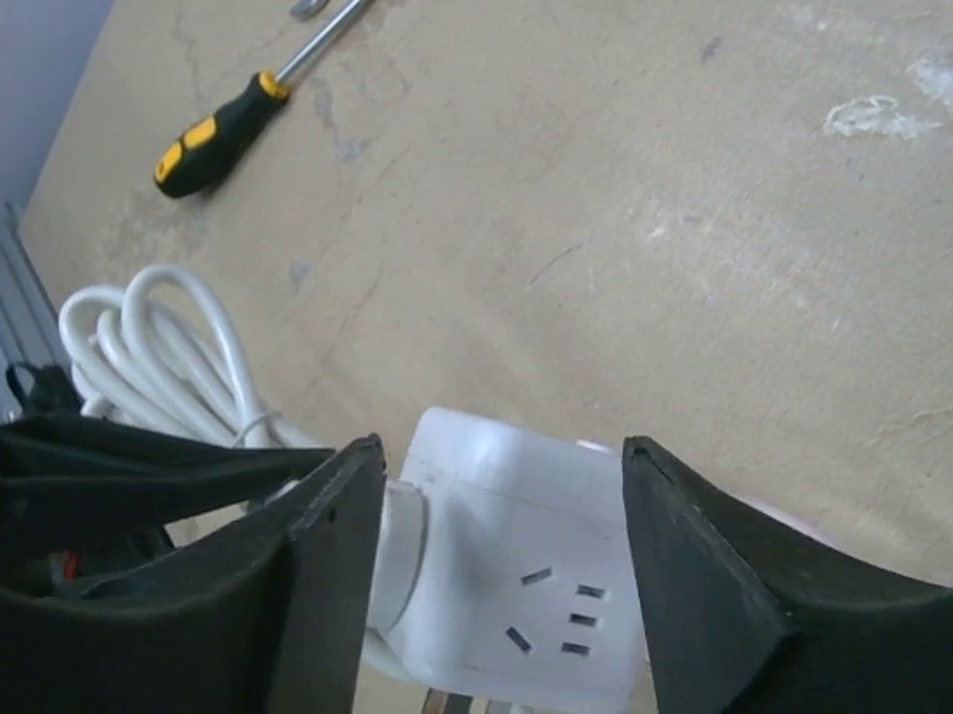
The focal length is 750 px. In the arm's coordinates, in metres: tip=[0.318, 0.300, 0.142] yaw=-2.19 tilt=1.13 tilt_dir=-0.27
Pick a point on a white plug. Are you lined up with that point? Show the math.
White plug: at (518, 628)
Where the gripper would land if it went straight down: (733, 450)
Gap right in the image: about -0.014 m
Gap up in the image: about -0.041 m
Image right, in the arm's axes = (cos(yaw), sin(yaw)) = (cos(-2.19), sin(-2.19)) = (-0.580, -0.814)
Image up, in the arm's axes = (-sin(yaw), cos(yaw)) = (0.814, -0.580)
Move = gap right * image right + gap up * image up = -0.014 * (-0.580, -0.814) + (-0.041) * (0.814, -0.580) = (-0.025, 0.035) m
Goal = tip + move = (0.318, 0.300) + (-0.025, 0.035) = (0.293, 0.335) m
Length of the move = sqrt((-0.025)^2 + 0.035^2) = 0.043 m
Lined up (within 0.02 m)? 0.043 >= 0.02, so no
